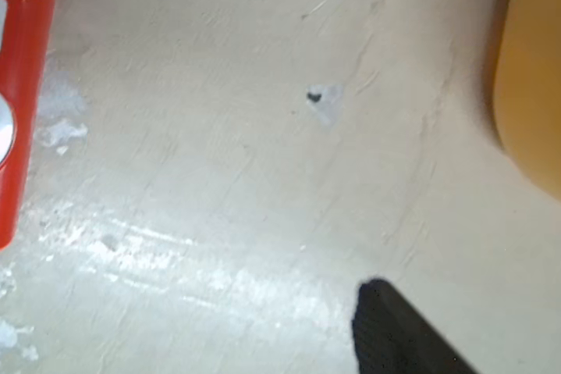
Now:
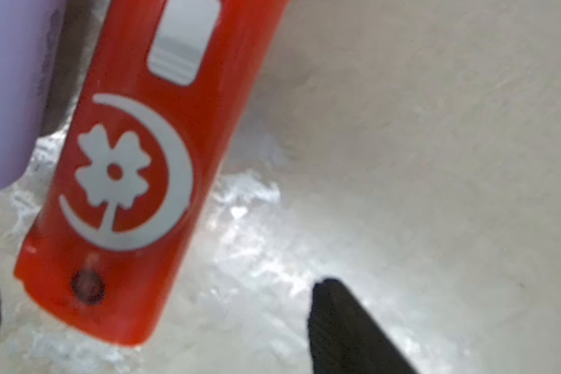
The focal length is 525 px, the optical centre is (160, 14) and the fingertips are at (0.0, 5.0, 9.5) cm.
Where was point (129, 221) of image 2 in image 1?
out of view
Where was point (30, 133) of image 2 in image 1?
out of view
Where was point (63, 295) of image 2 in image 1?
out of view
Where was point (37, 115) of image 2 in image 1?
out of view
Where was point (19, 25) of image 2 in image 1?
out of view
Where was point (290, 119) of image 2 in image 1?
[83, 76]
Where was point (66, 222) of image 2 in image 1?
out of view
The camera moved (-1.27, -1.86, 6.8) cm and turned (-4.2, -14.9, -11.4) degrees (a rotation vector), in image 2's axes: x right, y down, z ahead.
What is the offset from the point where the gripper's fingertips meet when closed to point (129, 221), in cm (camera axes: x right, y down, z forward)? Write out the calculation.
In image 1: out of view, so can't triangulate
Estimated depth ≈ 10.8 cm
Right of the camera ≈ -0.6 cm
Down from the camera ≈ 4.0 cm
From the fingertips = (right, down, depth) − fingertips = (-0.6, 4.0, 10.8) − (0.0, 5.0, 9.5) = (-0.6, -1.0, 1.3) cm
If I closed now, would that point be between the fingertips? no
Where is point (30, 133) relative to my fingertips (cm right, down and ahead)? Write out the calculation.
In image 1: out of view, so can't triangulate
Estimated depth ≈ 12.1 cm
Right of the camera = (x − centre x) × depth / focal length = (30 − 160) × 12.1 / 525 = -3.0 cm
Down from the camera = (y − centre y) × depth / focal length = (133 − 14) × 12.1 / 525 = 2.7 cm
From the fingertips = (right, down, depth) − fingertips = (-3.0, 2.7, 12.1) − (0.0, 5.0, 9.5) = (-3.0, -2.3, 2.6) cm
If I closed now, would that point be between the fingertips? no
